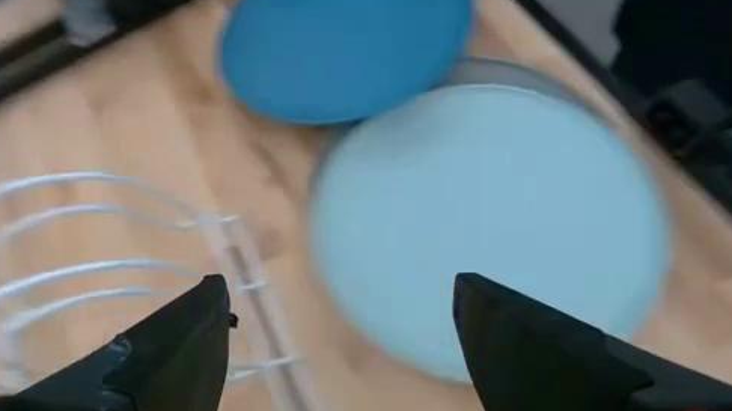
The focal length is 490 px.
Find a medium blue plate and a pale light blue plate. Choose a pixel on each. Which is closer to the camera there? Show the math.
Medium blue plate: pixel (344, 26), depth ≈ 53.3 cm
Pale light blue plate: pixel (491, 229), depth ≈ 42.0 cm
Depths: 42.0 < 53.3
Answer: pale light blue plate
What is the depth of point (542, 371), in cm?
7.3
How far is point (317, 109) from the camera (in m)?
0.489
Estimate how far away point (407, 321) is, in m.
0.406
